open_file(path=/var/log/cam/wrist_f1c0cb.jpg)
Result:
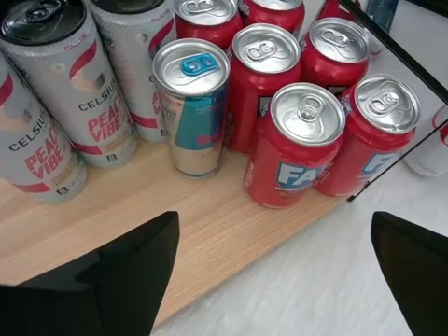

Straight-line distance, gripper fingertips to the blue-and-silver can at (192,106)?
12.2 cm
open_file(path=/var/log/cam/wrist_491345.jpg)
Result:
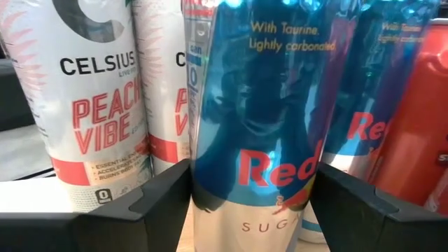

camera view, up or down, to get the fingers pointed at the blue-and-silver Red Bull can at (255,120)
up
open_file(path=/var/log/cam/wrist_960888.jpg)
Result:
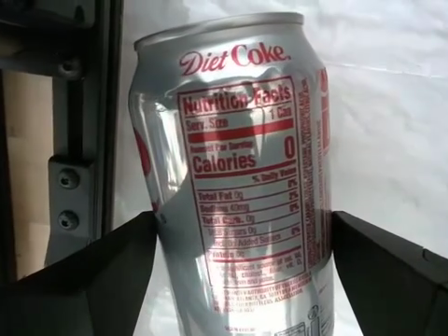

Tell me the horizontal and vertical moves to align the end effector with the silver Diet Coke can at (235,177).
left: 0.3 cm, up: 2.7 cm
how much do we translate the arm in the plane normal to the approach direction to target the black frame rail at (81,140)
left: 6.3 cm, up: 2.5 cm
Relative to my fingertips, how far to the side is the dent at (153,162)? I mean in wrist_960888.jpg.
left: 2.6 cm
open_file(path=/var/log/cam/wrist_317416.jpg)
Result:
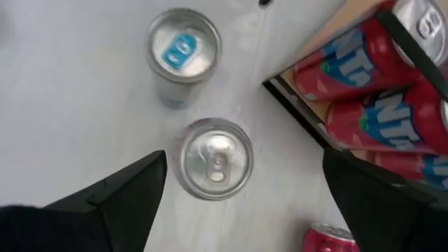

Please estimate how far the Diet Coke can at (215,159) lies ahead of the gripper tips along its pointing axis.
4.4 cm
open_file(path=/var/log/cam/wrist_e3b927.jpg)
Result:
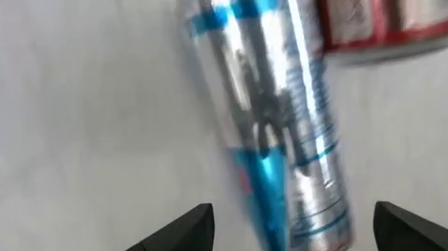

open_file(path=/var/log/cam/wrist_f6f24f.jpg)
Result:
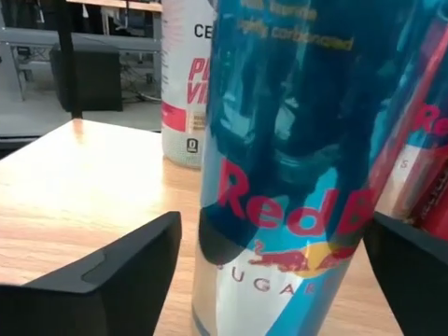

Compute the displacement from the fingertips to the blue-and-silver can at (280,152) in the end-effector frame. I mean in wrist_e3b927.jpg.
left: 0.4 cm, up: 1.9 cm, forward: 2.5 cm
